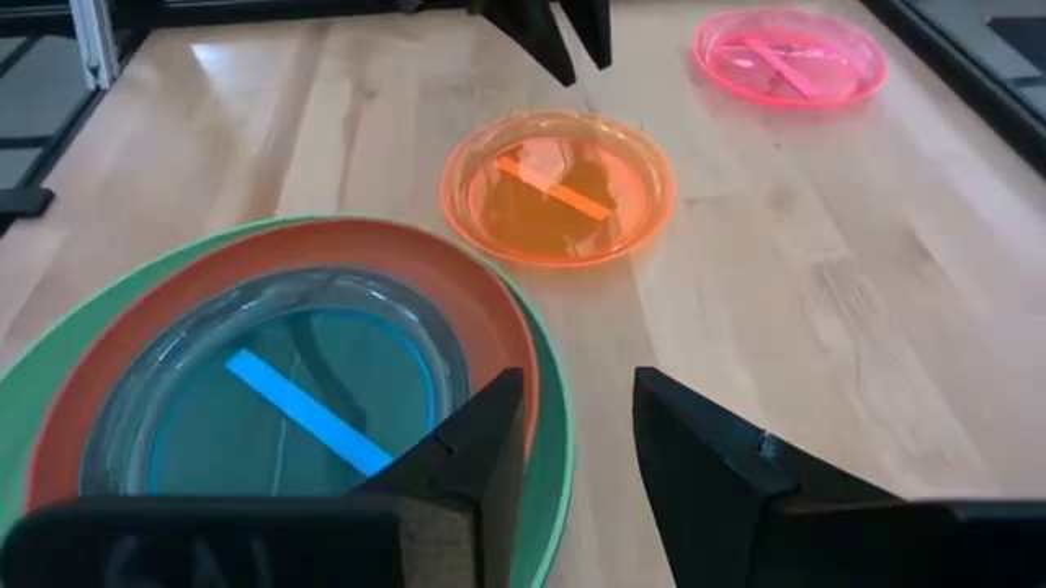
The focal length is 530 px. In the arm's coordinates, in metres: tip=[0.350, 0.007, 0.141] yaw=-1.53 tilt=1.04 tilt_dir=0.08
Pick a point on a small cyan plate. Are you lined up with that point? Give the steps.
Small cyan plate: pixel (280, 407)
Going straight down, the gripper lands at: (568, 538)
Offset right in the image ≈ -0.128 m
Offset up in the image ≈ 0.055 m
Image right, in the arm's axes = (cos(yaw), sin(yaw)) = (cos(-1.53), sin(-1.53)) = (0.041, -0.999)
Image up, in the arm's axes = (-sin(yaw), cos(yaw)) = (0.999, 0.041)
Move = offset right * image right + offset up * image up = -0.128 * (0.041, -0.999) + 0.055 * (0.999, 0.041) = (0.050, 0.130) m
New position = tip + move = (0.350, 0.007) + (0.050, 0.130) = (0.400, 0.137) m
Length of the move = sqrt(0.050^2 + 0.130^2) = 0.139 m
Lined up (within 0.02 m)? 0.139 >= 0.02, so no
